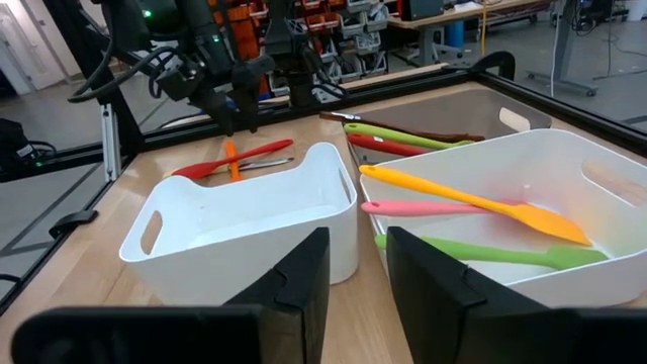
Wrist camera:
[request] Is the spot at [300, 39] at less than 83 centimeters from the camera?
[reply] yes
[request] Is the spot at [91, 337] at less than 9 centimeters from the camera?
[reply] yes
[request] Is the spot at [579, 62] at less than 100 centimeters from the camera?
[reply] no
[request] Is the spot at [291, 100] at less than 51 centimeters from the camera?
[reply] no
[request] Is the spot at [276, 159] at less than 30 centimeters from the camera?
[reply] no
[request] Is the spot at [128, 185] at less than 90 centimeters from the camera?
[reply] yes
